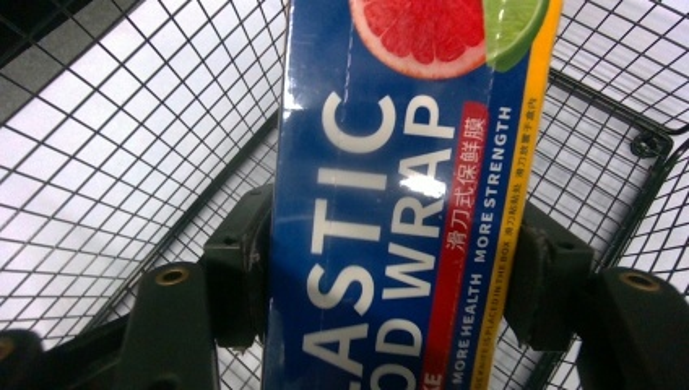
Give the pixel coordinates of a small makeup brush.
I don't see any small makeup brush in this image.
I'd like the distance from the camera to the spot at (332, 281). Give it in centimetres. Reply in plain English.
6.7cm or so.
